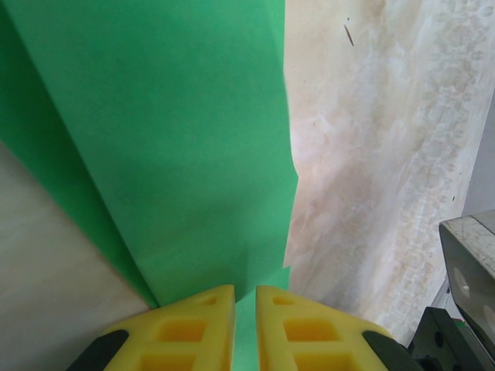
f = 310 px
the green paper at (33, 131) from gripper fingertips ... 2.8 inches
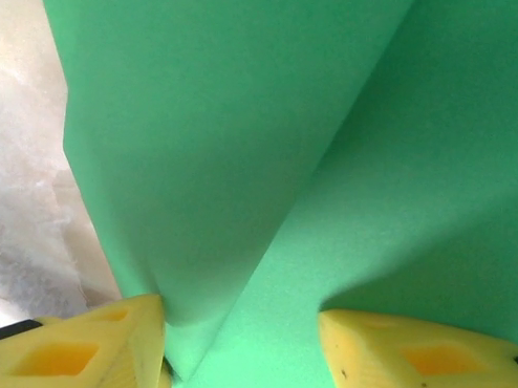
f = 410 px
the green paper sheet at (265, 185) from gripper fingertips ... 1.5 inches
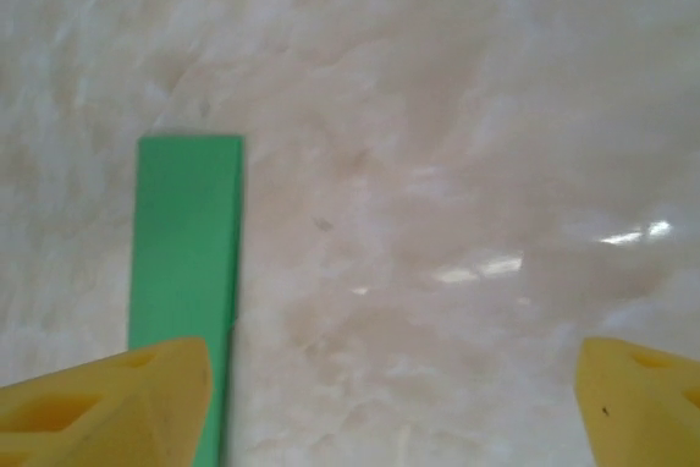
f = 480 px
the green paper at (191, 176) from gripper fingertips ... 8.1 inches
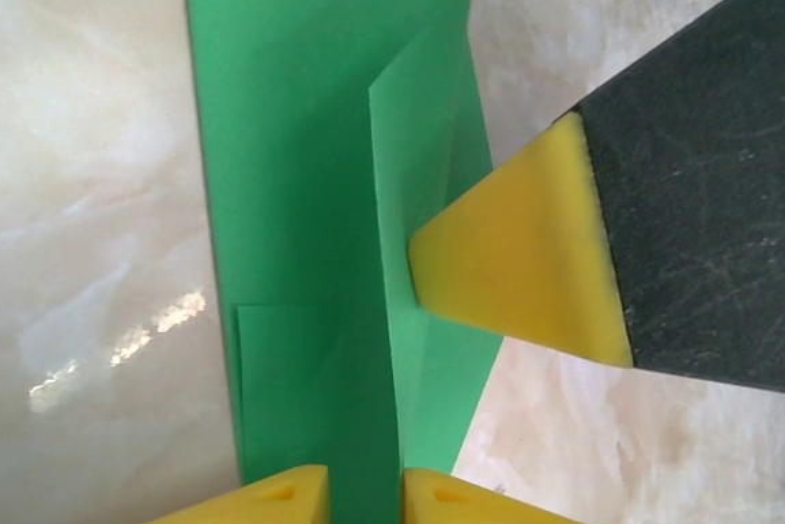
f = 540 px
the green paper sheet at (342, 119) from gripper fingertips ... 3.3 inches
